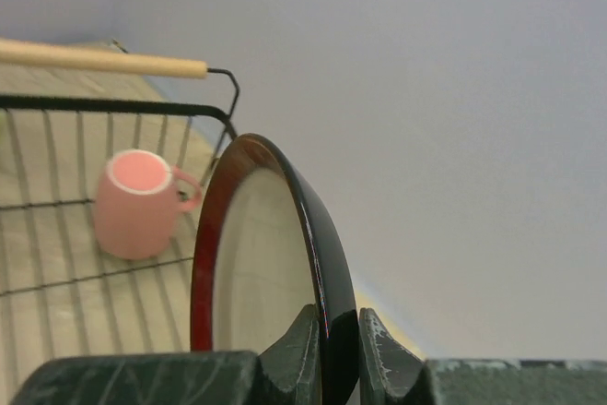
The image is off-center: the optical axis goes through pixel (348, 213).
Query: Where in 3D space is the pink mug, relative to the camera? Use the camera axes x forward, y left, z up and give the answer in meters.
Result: (0.378, 0.199, 0.007)
